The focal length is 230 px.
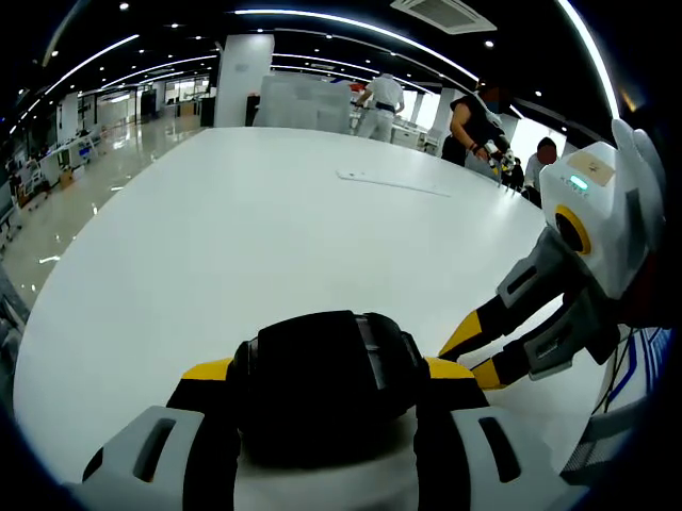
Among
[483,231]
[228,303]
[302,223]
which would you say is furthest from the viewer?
[483,231]

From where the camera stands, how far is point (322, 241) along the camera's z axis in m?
0.263

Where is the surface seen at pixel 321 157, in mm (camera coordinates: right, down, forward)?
(-41, -264, 540)

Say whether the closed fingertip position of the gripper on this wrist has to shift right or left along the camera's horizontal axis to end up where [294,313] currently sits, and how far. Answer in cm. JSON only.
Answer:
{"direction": "left", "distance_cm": 3.9}

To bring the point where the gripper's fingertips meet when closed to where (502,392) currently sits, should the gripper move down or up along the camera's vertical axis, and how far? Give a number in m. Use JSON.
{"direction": "down", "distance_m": 0.069}

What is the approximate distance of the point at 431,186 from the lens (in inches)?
21.52

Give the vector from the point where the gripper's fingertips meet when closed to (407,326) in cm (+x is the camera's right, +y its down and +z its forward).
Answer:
(6.1, 0.3, 7.6)

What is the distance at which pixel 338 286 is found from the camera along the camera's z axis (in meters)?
0.214

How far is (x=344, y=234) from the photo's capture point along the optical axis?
282 mm

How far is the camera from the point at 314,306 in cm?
19.1

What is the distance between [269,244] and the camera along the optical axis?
241mm

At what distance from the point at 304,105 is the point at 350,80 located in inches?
247.36

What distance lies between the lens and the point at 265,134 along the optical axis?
0.694m

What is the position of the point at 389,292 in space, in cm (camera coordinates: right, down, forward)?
(5.2, 3.3, 22.0)

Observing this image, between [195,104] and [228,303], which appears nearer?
[228,303]

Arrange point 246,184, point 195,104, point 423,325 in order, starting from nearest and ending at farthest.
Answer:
point 423,325
point 246,184
point 195,104

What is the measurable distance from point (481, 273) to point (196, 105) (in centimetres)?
609.8

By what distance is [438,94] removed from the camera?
4.789 m

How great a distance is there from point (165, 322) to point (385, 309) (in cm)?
19.6

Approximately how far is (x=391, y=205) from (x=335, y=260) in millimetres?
197

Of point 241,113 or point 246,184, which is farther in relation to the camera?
point 241,113

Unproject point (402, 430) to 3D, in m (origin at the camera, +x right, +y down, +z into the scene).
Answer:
(0.045, 0.120, 0.119)

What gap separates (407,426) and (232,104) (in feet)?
17.218

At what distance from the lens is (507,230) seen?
0.473m

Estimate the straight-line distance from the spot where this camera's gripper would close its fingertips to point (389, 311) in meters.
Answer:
0.098

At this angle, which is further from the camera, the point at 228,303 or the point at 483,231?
the point at 483,231

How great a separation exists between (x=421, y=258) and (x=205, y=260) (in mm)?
256
